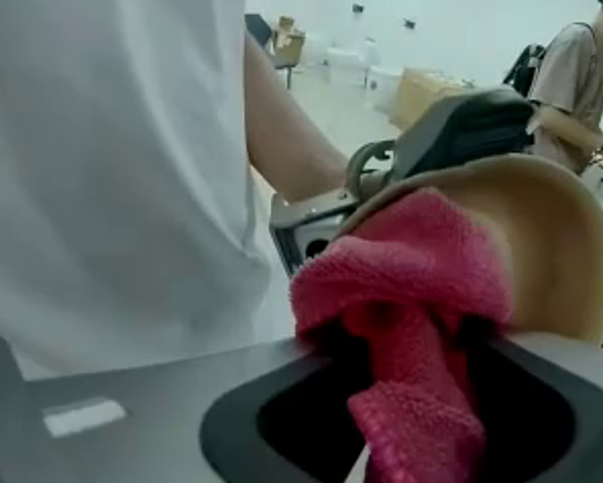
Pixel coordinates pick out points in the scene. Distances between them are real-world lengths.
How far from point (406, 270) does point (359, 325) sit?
0.023 meters

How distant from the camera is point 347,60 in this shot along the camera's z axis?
363.1cm

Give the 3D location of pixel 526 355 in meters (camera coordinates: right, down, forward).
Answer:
(0.056, 0.035, 0.068)

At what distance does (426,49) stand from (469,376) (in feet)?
13.023

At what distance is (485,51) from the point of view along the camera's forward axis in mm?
2448

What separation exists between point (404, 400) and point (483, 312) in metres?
0.035

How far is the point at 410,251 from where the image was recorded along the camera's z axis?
89 millimetres

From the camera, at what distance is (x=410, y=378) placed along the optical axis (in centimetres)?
8.3

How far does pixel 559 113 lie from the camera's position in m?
0.623

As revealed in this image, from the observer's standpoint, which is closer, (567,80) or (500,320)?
(500,320)

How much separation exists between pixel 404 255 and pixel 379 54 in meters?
4.383

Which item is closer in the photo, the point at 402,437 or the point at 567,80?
the point at 402,437

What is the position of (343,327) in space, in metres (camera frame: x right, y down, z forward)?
(0.012, 0.026, 0.097)

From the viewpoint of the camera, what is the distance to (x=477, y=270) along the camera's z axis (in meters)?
0.083

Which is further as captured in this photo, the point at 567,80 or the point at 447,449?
the point at 567,80

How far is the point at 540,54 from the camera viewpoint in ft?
2.243

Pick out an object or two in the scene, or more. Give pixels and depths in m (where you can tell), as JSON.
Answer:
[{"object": "red cloth", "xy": [394, 357], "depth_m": 0.087}, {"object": "bowl", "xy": [546, 247]}]

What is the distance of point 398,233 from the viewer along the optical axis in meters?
0.095
